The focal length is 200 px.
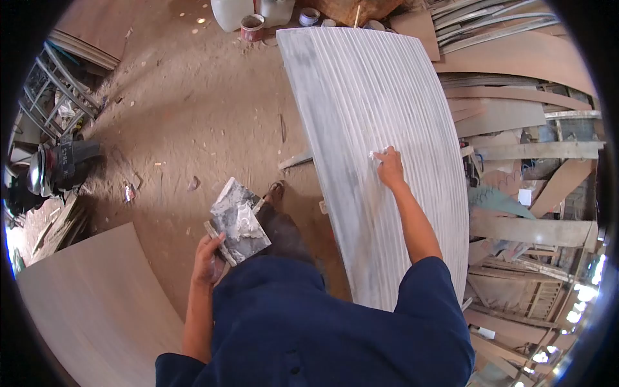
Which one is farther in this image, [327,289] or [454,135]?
[454,135]

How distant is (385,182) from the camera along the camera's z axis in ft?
1.728

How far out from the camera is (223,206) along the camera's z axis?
1.267 ft

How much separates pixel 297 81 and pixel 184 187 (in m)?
1.063

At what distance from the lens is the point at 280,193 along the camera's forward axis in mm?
1282

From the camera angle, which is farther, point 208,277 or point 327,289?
point 327,289

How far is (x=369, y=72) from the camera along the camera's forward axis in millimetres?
614

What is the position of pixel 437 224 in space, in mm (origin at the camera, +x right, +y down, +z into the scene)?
(549, 128, 716)

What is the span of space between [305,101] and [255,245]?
44.2 cm

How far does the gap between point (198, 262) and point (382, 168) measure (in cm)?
52.5

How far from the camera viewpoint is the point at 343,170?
1.984 feet

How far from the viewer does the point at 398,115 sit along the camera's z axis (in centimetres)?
64.7

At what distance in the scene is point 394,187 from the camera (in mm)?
498

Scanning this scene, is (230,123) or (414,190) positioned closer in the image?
(414,190)

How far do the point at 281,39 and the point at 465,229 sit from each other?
3.837 ft

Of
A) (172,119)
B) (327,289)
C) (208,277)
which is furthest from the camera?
(172,119)

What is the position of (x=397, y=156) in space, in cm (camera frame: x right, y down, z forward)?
(26.9, -11.7, 55.9)

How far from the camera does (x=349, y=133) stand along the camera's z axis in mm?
602

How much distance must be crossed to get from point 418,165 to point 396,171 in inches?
9.61

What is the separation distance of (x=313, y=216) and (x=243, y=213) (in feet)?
3.343

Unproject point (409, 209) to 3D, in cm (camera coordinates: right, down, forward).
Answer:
(24.4, 3.6, 44.3)

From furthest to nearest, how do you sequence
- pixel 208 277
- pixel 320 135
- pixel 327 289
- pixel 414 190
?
1. pixel 414 190
2. pixel 320 135
3. pixel 327 289
4. pixel 208 277

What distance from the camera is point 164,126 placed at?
1.095 meters
